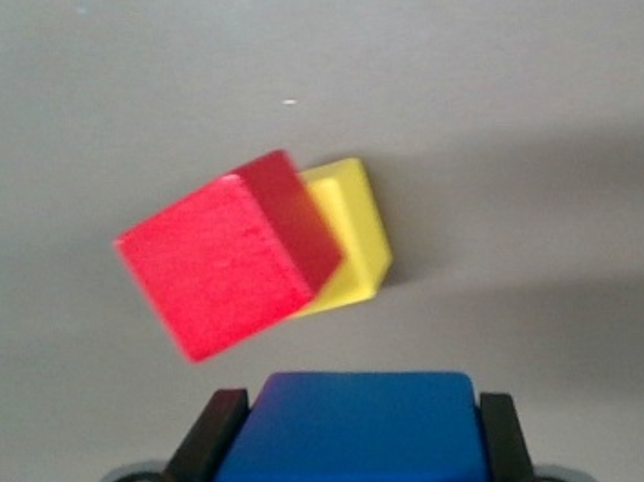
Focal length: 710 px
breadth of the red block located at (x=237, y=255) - 6.1 cm
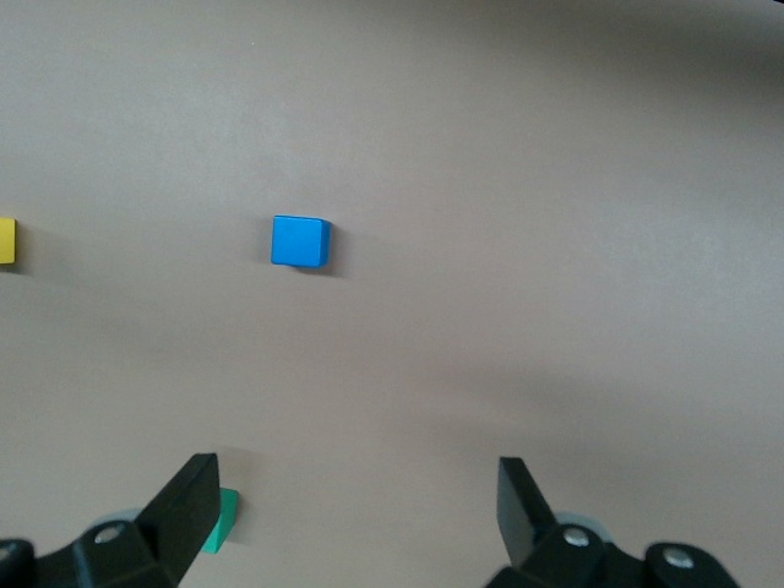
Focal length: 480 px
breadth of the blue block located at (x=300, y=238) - 5.6 cm
